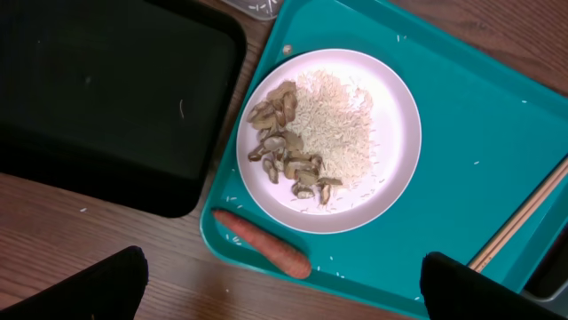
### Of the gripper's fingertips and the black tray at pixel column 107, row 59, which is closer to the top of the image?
the black tray at pixel column 107, row 59

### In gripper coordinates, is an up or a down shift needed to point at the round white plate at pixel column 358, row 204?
down

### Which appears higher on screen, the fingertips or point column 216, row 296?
the fingertips

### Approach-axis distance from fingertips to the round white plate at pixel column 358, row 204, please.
198 mm

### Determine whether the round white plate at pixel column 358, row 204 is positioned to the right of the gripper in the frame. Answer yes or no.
yes

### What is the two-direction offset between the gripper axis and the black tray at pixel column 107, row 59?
162 mm left, 41 mm up

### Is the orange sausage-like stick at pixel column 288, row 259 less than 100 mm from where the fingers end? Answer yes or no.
no

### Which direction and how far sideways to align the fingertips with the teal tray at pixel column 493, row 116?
233 mm right

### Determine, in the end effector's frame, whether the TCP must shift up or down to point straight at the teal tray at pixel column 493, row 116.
down

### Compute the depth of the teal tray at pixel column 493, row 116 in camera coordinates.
318 mm

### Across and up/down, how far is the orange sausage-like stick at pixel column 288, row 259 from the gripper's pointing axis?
5 mm right, 158 mm down

